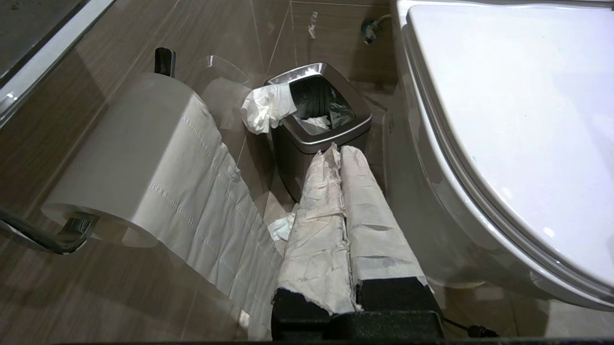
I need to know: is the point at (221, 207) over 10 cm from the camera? Yes
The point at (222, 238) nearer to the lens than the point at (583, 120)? Yes
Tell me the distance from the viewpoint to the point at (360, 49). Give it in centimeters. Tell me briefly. Depth: 104 cm.
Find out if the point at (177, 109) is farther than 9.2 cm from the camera Yes
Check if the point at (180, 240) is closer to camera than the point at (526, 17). Yes
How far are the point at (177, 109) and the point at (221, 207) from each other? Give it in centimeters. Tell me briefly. Straight line: 10 cm.
